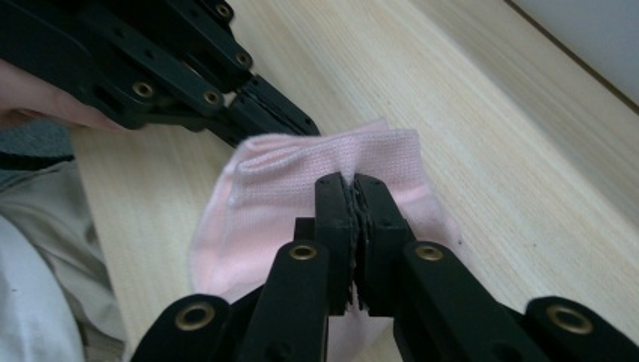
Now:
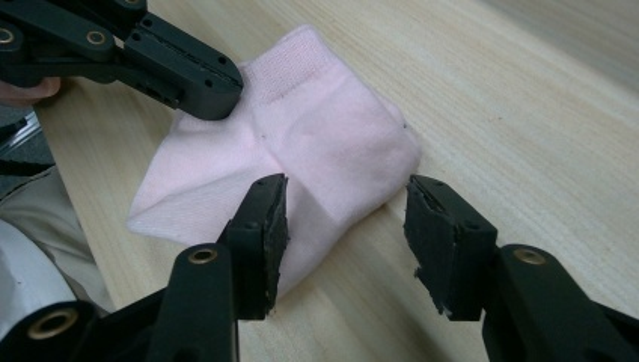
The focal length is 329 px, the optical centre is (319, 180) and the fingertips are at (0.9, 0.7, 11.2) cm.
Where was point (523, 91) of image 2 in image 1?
[559, 222]
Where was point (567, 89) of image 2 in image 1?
[598, 230]
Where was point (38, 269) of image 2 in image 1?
[36, 278]
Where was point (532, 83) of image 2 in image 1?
[567, 216]
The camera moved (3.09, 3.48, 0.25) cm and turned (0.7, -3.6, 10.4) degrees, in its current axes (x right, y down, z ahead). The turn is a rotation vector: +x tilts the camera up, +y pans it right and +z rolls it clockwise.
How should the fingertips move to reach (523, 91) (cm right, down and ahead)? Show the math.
Same point in image 1: (559, 222)
Lens distortion: small
Corrected for the turn = (559, 222) rotated by (-0.7, 3.6, -10.4) degrees = (597, 180)
Parallax in y = 180 − 91 = 89 px
Pixels from centre = 180 − 180 = 0 px
Depth = (focal length × move down − pixels from centre × move ahead) ÷ parallax = (329 × 3.48 − 0 × 0.25) ÷ 89 = (1144.92 − 0) ÷ 89 = 1144.92 ÷ 89 = 12.9 cm
Right of the camera ≈ 8.2 cm
Down from the camera ≈ -3.5 cm
Offset = (right, down, depth) − fingertips = (8.2, -3.5, 12.9) − (0.9, 0.7, 11.2) = (7.3, -4.2, 1.7) cm
Would closing now pinch that exact spot? no
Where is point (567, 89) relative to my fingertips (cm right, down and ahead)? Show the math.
Same point in image 1: (598, 230)
Lens distortion: small
Corrected for the turn = (598, 230) rotated by (-0.7, 3.6, -10.4) degrees = (641, 181)
Parallax in y = 181 − 89 = 92 px
Pixels from centre = 181 − 180 = 1 px
Depth = (focal length × move down − pixels from centre × move ahead) ÷ parallax = (329 × 3.48 − 1 × 0.25) ÷ 92 = (1144.92 − 0.25) ÷ 92 = 1144.67 ÷ 92 = 12.4 cm
Right of the camera ≈ 9.5 cm
Down from the camera ≈ -3.5 cm
Offset = (right, down, depth) − fingertips = (9.5, -3.5, 12.4) − (0.9, 0.7, 11.2) = (8.6, -4.2, 1.2) cm
Would closing now pinch that exact spot? no
